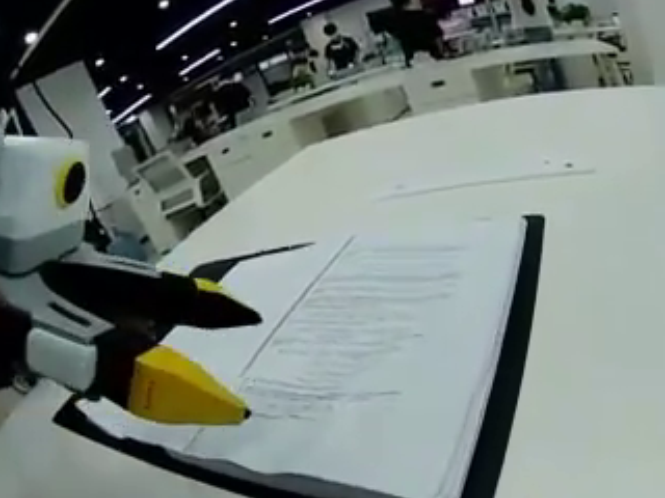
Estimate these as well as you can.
### Tell me how far into the scene pixel x=183, y=330 sits, measured from the camera. In mm, please.
about 459 mm

### Is pixel x=252, y=486 more than 400 mm from where the picture was taken? Return a boolean.
false

### Quick one: depth of pixel x=252, y=175? In mm, please.
about 2932 mm

### What depth would a depth sensor at the camera report for pixel x=291, y=63? In mm, please.
about 5596 mm

### If you measured from the camera, how much farther would pixel x=636, y=38 be than pixel x=389, y=252? In mm, please.
about 1604 mm

### Checking: how far is pixel x=487, y=150 from my camera right now? In mm, please.
about 637 mm

### Say how far pixel x=487, y=150 is from pixel x=183, y=330. In mm, please.
about 498 mm

